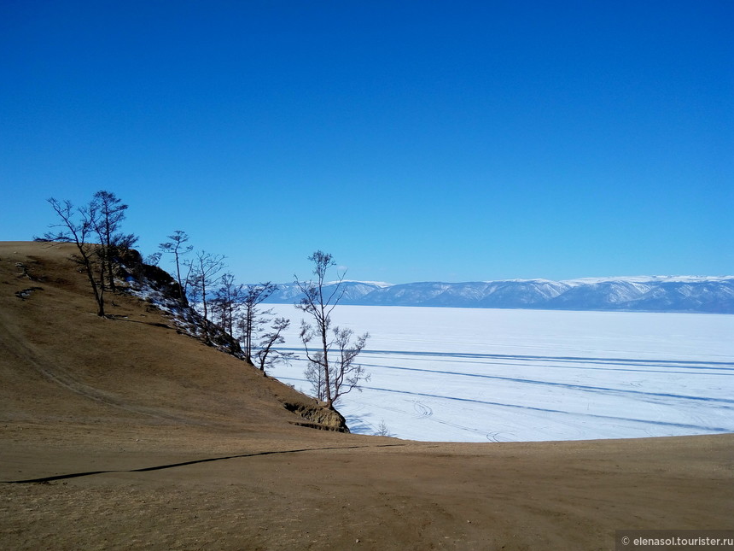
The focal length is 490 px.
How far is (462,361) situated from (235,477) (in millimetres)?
57771

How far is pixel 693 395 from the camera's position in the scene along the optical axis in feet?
141

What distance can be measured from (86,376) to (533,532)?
19.9 metres

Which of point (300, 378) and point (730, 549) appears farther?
point (300, 378)

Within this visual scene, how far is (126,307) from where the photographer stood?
108ft

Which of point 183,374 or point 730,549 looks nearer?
point 730,549

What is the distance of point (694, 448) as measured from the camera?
1337 cm

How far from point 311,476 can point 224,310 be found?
104 ft

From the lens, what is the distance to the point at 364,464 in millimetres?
11763

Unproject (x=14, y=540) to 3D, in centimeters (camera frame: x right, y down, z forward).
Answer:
(-422, 318, 583)

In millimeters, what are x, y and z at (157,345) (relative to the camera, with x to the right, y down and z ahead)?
(-11430, 3829, 26539)

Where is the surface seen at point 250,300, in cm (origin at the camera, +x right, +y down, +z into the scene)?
(-892, 191, 3726)

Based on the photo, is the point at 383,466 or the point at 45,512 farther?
the point at 383,466

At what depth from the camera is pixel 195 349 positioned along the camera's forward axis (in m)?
28.2

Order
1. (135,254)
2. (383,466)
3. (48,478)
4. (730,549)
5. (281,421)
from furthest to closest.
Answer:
1. (135,254)
2. (281,421)
3. (383,466)
4. (48,478)
5. (730,549)

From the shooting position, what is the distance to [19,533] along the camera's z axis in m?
6.03

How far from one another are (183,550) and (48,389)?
52.1 feet

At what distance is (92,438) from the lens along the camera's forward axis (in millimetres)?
12711

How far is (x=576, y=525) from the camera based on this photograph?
24.4ft

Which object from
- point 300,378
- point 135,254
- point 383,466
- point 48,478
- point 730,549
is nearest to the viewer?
point 730,549

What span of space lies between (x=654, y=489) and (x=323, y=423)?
1766cm

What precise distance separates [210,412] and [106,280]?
70.1 feet

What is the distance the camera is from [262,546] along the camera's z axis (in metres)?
6.19
